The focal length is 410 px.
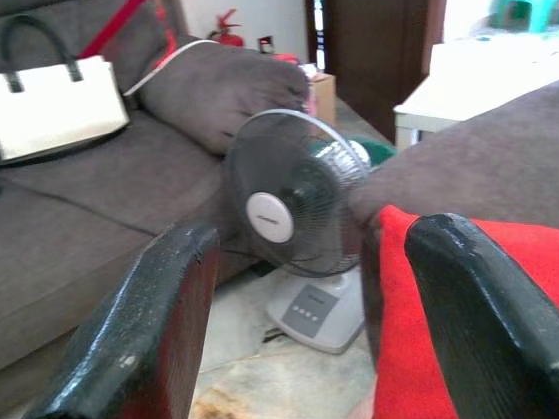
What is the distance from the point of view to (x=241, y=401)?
845mm

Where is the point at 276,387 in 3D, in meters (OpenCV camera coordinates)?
(-0.006, 0.379, 0.861)

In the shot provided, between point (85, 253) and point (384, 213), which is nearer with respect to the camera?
point (384, 213)

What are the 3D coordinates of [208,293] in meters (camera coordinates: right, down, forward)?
(-0.017, 0.020, 0.095)

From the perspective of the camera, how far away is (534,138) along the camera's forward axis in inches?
20.41

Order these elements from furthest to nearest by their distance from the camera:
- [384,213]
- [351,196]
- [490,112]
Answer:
[490,112], [351,196], [384,213]

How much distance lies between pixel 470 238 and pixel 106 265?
75.8 cm

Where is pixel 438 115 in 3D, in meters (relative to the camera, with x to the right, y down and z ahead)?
(0.408, -0.241, 1.030)

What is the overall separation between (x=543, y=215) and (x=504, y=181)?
0.181 feet

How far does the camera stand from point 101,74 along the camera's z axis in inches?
37.03

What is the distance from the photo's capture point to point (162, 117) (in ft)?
3.217

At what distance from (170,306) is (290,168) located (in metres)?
0.617

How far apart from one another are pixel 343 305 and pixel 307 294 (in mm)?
92

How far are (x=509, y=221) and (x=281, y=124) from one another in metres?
0.381

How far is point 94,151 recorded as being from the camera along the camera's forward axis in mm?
867

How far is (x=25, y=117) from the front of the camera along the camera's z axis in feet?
2.861

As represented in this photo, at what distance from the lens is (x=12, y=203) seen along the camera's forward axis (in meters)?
0.753

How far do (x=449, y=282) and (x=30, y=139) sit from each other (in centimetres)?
99.3

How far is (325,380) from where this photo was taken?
2.840 feet

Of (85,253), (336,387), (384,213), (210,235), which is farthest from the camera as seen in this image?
(336,387)

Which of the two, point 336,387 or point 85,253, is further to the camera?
point 336,387

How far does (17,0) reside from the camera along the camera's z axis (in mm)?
978
